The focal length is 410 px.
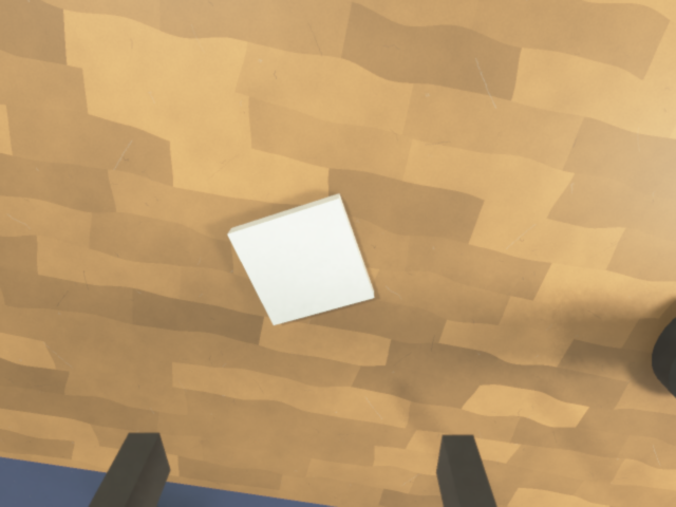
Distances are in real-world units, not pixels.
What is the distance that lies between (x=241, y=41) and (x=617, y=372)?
0.313 m

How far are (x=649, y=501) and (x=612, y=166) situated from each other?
30.8 cm

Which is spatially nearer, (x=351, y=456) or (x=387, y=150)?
(x=387, y=150)

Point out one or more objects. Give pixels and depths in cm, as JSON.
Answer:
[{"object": "tile", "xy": [303, 260], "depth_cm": 23.7}]

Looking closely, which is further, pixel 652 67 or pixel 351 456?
pixel 351 456

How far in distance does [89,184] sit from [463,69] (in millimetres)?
208

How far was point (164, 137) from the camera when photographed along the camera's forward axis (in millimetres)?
216

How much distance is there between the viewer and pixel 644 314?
259 millimetres

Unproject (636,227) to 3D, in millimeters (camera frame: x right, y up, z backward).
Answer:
(170, 15, -233)

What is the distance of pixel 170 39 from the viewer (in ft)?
0.638

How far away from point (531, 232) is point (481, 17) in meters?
0.117

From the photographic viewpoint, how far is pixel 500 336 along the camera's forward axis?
270 mm

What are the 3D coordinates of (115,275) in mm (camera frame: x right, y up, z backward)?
(-139, -14, -255)

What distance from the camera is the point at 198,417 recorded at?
31.0cm

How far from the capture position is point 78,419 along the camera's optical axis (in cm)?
31.4

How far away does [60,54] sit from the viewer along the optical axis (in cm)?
19.8

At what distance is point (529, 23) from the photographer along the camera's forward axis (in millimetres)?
188
